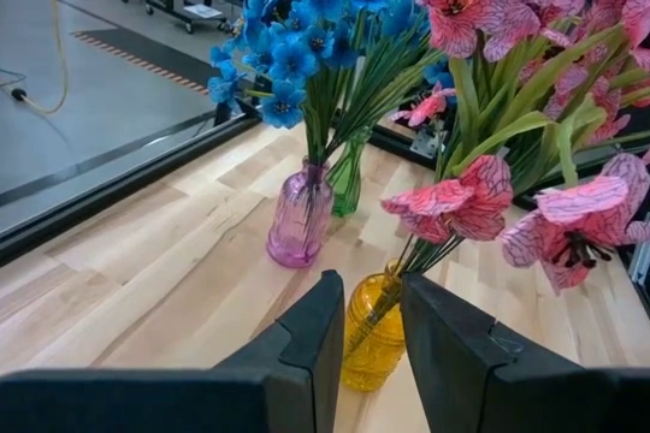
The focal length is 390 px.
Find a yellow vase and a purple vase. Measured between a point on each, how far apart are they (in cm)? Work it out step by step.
Yellow vase: at (374, 338), depth: about 32.0 cm
Purple vase: at (305, 200), depth: about 41.7 cm
Difference across the image: about 13.6 cm
Depth difference = 41.7 - 32.0 = 9.7 cm
Straight-line distance = sqrt(difference across the image^2 + depth difference^2) = sqrt(13.6^2 + 9.7^2) = 16.7 cm
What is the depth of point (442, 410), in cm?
7.7
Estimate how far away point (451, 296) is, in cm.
8.9
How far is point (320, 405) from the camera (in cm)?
6.5
